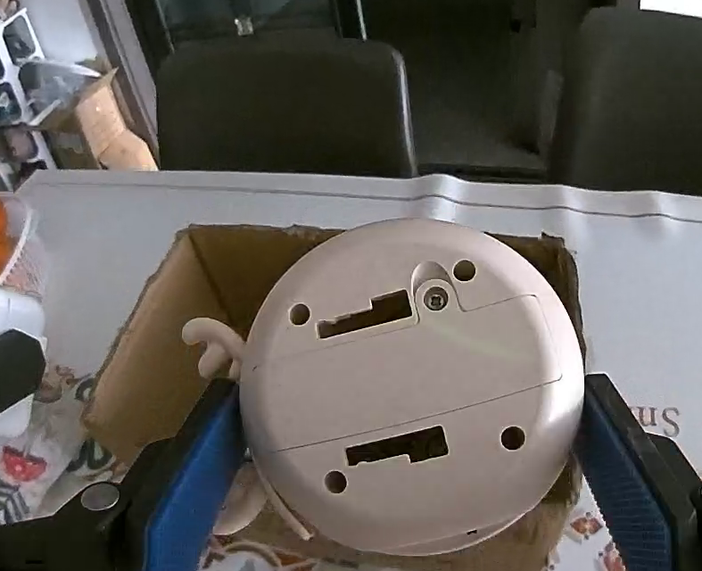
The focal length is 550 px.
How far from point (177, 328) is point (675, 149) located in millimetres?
617

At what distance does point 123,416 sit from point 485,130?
1.774m

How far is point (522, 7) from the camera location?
1.346 m

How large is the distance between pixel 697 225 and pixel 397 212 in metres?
0.302

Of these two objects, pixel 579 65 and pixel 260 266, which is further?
pixel 579 65

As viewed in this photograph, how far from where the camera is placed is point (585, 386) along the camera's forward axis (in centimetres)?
10.1

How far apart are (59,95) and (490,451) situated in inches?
73.76

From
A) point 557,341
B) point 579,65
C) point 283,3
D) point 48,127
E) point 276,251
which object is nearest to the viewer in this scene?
point 557,341

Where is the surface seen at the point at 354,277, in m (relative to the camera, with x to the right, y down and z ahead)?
(0.001, -0.002, 0.108)

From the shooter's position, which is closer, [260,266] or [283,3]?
[260,266]

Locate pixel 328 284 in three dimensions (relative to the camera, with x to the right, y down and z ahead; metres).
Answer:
(-0.004, 0.000, 0.109)

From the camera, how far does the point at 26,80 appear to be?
5.104 feet

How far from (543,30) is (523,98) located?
0.241 meters

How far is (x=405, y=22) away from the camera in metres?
2.589

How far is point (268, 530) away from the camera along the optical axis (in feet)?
0.995

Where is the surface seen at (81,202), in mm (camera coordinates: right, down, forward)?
(-368, -105, 678)

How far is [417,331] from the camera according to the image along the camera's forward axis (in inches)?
4.03

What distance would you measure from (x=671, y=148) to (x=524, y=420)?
2.164 ft

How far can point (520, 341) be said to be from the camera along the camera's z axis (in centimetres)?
9.8

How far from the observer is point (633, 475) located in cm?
7.7

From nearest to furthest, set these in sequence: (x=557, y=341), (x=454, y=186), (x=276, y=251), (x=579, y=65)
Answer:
(x=557, y=341)
(x=276, y=251)
(x=454, y=186)
(x=579, y=65)

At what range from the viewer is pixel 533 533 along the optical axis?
0.667ft

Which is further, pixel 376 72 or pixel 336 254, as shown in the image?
pixel 376 72
